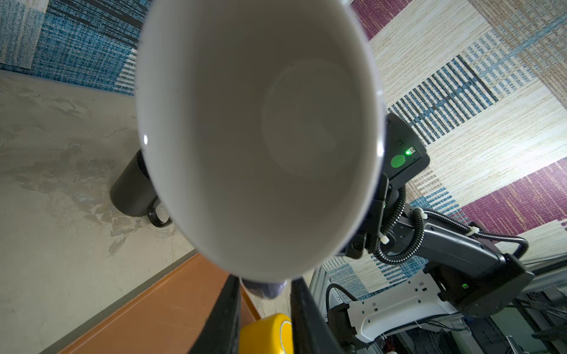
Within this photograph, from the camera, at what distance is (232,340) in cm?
6.7

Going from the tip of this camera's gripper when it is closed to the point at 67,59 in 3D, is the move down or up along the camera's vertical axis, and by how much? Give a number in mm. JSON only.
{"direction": "up", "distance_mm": 262}

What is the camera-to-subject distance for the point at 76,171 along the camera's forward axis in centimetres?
33.1

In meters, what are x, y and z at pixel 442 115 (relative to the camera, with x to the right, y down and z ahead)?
(0.514, -0.157, 0.595)

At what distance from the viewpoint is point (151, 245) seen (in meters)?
0.357

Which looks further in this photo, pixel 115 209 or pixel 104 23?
pixel 104 23

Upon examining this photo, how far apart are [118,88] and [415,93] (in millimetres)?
849

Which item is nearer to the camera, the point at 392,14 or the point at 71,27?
the point at 71,27

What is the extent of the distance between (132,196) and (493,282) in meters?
0.581

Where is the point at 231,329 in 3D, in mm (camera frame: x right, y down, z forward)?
(-13, 49, 65)

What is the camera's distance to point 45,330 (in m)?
0.223

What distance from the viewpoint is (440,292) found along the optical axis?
1.155 feet

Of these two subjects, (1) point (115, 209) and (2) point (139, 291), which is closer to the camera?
(2) point (139, 291)

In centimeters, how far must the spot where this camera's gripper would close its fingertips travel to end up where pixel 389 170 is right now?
18.5

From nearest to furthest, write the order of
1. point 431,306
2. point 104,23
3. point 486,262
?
1. point 486,262
2. point 431,306
3. point 104,23

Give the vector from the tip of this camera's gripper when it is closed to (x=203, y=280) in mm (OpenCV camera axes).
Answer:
(-134, 151, 295)

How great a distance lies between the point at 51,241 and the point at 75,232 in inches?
1.00

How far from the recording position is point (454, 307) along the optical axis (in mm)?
336

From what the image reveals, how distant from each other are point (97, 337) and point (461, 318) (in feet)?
1.817

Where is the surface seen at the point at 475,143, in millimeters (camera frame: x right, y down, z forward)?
(593, -75, 575)

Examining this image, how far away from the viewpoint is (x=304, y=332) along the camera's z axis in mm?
64

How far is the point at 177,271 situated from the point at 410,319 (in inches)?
17.55

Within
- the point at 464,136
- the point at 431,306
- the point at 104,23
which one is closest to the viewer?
the point at 431,306

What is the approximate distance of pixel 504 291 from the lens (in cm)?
29.4

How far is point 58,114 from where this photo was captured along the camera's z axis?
14.16 inches

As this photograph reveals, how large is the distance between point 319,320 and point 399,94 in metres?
0.739

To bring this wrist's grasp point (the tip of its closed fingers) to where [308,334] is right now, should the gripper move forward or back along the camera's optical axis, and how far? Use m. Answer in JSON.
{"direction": "back", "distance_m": 0.032}
